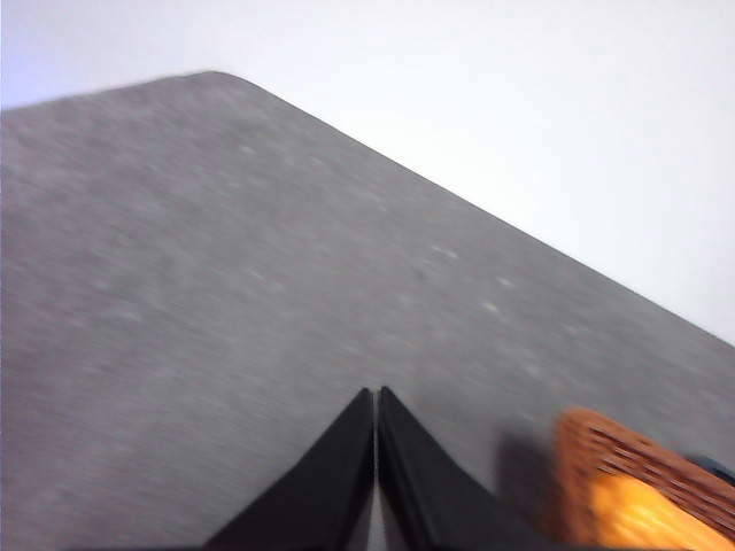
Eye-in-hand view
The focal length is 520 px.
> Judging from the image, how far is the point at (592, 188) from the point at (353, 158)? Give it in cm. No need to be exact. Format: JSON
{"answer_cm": 33}
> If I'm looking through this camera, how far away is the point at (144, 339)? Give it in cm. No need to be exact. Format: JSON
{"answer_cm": 28}
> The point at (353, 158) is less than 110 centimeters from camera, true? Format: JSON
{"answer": true}
